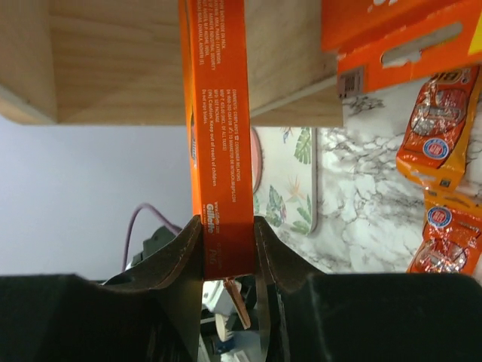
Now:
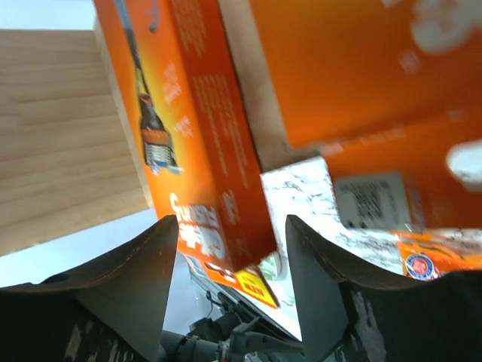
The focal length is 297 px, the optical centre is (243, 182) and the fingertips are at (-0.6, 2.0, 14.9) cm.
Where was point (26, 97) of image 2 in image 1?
[160, 20]
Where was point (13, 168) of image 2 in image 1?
[142, 68]
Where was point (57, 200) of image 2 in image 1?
[163, 98]
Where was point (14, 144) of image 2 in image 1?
[146, 52]
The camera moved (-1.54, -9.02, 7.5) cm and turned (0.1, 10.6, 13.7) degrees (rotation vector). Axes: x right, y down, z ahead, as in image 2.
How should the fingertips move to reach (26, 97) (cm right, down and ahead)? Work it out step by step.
Same point in image 1: (160, 20)
Lens distortion: small
With the camera's turn undone = (160, 20) rotated by (-0.1, -10.6, -13.7) degrees = (57, 40)
Shift in y = 40 − 97 = -57 px
Pixels from centre = 40 − 182 = -142 px
Depth = (focal length × move down − pixels from centre × move ahead) ÷ shift = (297 × (-9.02) − (-142) × 7.5) ÷ (-57) = (-2678.94 − (-1065)) ÷ (-57) = -1613.94 ÷ (-57) = 28.3 cm
Right of the camera ≈ -20.9 cm
Down from the camera ≈ -8.2 cm
Offset = (right, down, depth) − fingertips = (-20.9, -8.2, 28.3) − (-0.6, 2.0, 14.9) = (-20.3, -10.2, 13.4) cm
Between the fingers? no
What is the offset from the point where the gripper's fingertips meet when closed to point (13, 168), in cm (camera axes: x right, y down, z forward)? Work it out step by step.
Same point in image 1: (142, 68)
Lens distortion: small
With the camera's turn undone = (142, 68) rotated by (-0.1, -10.6, -13.7) degrees = (49, 94)
Shift in y = 94 − 168 = -74 px
Pixels from centre = 94 − 182 = -88 px
Depth = (focal length × move down − pixels from centre × move ahead) ÷ shift = (297 × (-9.02) − (-88) × 7.5) ÷ (-74) = (-2678.94 − (-660)) ÷ (-74) = -2018.94 ÷ (-74) = 27.3 cm
Right of the camera ≈ -21.5 cm
Down from the camera ≈ -1.3 cm
Offset = (right, down, depth) − fingertips = (-21.5, -1.3, 27.3) − (-0.6, 2.0, 14.9) = (-20.9, -3.3, 12.4) cm
Between the fingers? no
